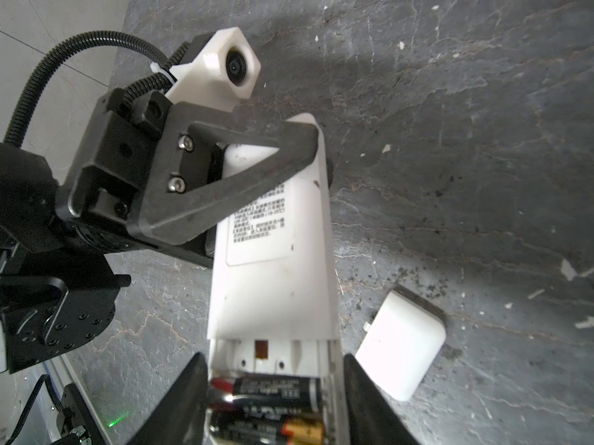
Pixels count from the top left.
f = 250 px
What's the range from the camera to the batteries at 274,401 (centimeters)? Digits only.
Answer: 7.9
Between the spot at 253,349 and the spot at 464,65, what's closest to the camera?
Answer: spot at 253,349
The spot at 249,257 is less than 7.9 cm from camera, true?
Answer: Nope.
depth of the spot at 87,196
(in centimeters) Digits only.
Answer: 9.8
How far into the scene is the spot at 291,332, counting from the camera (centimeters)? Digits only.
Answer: 8.4
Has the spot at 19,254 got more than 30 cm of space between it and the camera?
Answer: Nope.
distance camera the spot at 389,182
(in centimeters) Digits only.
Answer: 18.0
